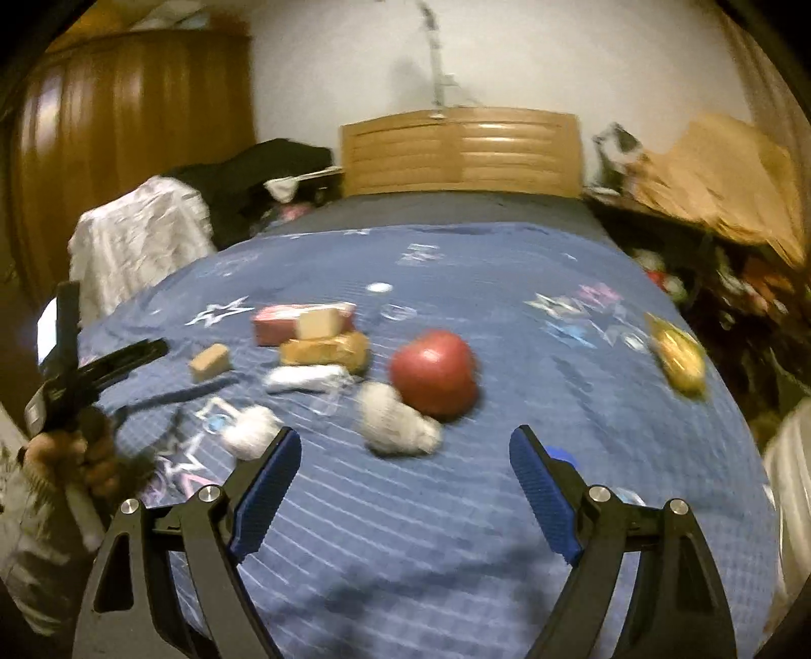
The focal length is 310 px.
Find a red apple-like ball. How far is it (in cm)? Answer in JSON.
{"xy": [436, 372], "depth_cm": 22.2}
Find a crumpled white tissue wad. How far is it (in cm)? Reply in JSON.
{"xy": [397, 420], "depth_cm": 20.0}
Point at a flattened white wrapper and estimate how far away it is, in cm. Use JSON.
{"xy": [304, 377], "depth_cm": 28.2}
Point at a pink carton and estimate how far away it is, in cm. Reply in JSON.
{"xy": [283, 323], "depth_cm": 34.9}
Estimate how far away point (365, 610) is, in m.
0.113
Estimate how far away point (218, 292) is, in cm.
58.3
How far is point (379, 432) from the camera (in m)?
0.206
